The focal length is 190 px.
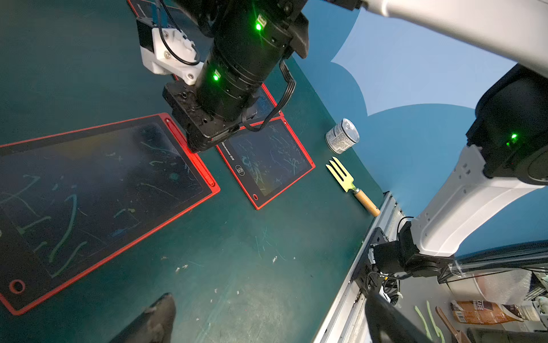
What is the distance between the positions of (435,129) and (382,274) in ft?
1.31

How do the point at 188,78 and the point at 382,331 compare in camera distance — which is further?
the point at 188,78

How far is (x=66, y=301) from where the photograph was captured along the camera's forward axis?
0.561 ft

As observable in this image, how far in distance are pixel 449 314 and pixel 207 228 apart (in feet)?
2.48

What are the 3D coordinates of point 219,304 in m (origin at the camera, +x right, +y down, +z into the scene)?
(-0.064, 0.141, 0.240)

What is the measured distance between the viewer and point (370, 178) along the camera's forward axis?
2.040 feet

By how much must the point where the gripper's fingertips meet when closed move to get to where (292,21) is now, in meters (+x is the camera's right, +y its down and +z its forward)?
(0.016, -0.163, 0.047)

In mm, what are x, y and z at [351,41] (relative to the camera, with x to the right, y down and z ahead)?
(233, -385, 555)

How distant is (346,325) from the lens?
1.106ft

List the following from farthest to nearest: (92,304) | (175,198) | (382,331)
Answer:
(175,198) > (92,304) > (382,331)

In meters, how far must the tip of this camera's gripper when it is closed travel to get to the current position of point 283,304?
0.23

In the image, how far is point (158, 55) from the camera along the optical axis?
198 mm

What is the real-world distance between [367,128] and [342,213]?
1.020 feet

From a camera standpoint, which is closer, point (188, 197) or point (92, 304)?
point (92, 304)

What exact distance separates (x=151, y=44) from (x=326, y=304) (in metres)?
0.42

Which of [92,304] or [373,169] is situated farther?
[373,169]

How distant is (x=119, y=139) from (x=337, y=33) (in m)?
0.62

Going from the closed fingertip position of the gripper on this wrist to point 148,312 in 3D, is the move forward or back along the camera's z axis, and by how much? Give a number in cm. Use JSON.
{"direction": "back", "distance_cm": 1.8}

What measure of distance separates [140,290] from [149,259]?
0.096ft

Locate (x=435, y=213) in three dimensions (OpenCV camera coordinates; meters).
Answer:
(0.263, 0.044, 0.305)

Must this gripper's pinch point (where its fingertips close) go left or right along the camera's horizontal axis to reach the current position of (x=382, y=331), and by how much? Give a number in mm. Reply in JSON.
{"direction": "right", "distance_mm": 45}

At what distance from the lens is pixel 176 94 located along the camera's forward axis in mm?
194

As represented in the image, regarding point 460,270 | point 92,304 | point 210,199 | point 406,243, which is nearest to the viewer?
point 92,304

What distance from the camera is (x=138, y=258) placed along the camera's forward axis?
0.694ft

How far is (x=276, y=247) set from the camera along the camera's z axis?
1.041 ft

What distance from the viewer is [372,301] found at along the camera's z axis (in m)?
0.09

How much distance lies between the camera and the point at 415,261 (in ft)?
1.20
